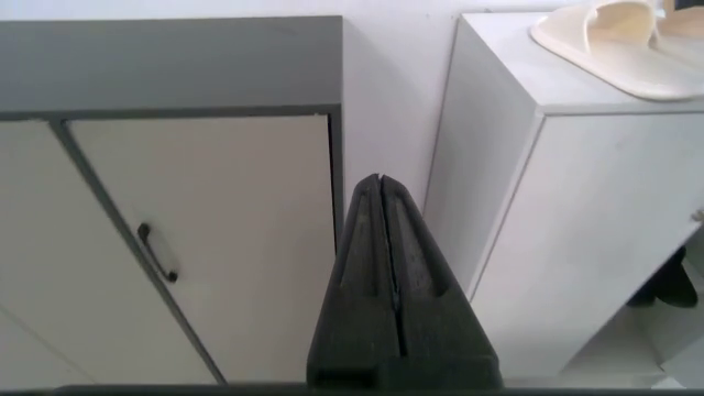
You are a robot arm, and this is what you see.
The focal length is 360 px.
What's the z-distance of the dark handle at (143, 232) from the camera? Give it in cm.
41.4 cm
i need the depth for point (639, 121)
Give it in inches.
13.2 in
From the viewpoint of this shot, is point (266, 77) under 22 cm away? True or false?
false
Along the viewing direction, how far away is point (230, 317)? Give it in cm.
56.4 cm
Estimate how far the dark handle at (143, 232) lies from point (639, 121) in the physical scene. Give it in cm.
52.8 cm
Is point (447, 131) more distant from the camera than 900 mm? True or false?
false
